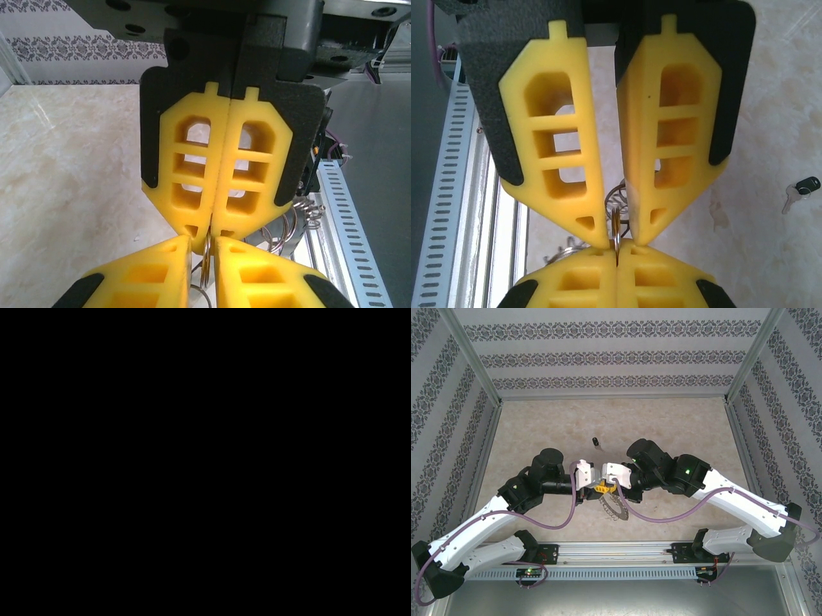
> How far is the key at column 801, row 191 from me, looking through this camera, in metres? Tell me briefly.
Depth: 0.402 meters.
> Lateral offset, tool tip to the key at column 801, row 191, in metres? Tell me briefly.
Roughly 0.298 meters to the right.
